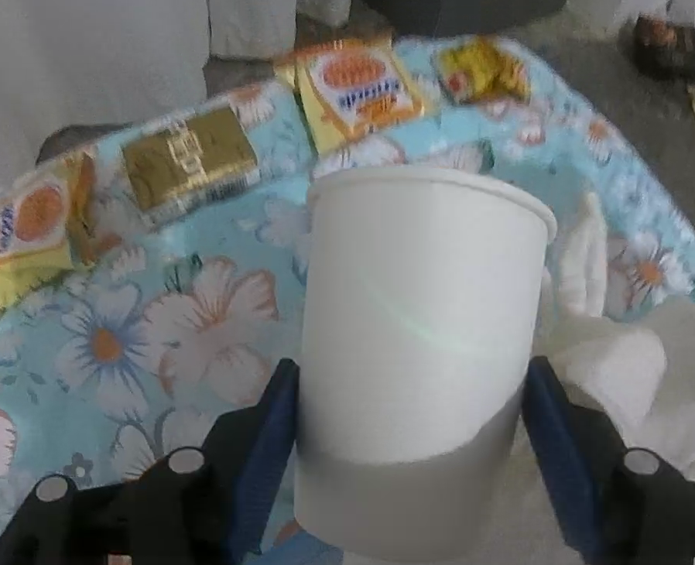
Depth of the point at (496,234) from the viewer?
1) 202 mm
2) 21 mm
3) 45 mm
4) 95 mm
4

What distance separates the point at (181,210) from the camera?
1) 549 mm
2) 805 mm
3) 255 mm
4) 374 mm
3

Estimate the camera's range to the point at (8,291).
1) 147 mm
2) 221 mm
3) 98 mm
2

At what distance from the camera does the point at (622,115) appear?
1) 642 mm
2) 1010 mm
2

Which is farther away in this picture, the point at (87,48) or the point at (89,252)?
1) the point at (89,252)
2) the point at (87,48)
2

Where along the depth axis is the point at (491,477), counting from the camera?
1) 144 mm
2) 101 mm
2

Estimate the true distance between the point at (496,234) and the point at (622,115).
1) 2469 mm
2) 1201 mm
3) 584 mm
2

